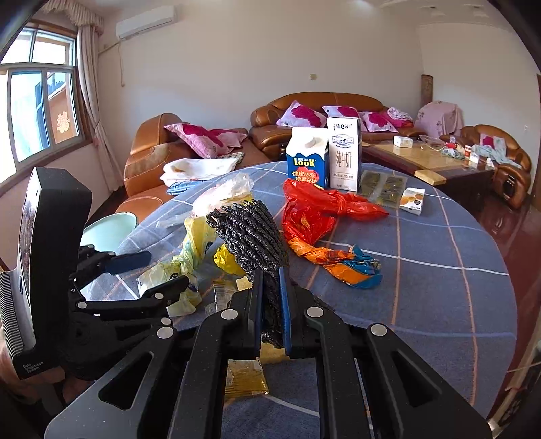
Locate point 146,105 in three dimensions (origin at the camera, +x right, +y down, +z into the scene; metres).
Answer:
(-1.518, -1.457, 1.997)

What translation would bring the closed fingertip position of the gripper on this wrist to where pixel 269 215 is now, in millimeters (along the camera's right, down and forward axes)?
(1, -41, 36)

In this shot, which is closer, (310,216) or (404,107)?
(310,216)

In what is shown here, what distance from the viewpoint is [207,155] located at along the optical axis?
4.681 feet

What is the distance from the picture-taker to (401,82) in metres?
2.510

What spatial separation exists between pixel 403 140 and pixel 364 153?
0.384m

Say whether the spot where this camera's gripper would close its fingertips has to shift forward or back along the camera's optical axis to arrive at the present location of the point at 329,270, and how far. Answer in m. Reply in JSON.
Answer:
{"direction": "forward", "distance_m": 0.073}

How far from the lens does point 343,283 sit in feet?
0.621

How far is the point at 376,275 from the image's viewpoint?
16.7 cm

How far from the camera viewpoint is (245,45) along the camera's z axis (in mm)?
1931

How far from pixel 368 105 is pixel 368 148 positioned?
1.675m

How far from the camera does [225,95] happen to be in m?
2.229

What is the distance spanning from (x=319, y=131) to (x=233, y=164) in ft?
2.819

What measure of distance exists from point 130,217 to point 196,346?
0.445 m

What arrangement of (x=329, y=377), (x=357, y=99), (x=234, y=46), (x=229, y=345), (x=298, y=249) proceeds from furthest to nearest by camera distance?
(x=357, y=99) → (x=234, y=46) → (x=298, y=249) → (x=229, y=345) → (x=329, y=377)

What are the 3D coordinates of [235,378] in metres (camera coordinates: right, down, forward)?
(-0.022, 0.108, 0.113)

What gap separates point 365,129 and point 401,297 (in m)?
2.487

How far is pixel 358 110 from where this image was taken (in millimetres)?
2253

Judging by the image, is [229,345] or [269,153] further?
[269,153]

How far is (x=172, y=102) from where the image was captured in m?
2.091

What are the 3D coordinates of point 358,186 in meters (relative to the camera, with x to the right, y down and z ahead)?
(0.161, -0.062, 0.344)

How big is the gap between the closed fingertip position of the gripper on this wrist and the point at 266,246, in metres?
0.022

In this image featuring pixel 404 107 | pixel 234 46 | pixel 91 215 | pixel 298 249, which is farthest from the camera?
pixel 404 107

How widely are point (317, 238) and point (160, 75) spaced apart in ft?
9.209

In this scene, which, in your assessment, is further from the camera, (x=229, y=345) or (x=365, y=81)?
(x=365, y=81)

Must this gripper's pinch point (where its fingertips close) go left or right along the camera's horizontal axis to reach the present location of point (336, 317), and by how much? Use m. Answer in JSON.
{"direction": "right", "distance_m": 0.026}

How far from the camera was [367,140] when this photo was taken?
1915 millimetres
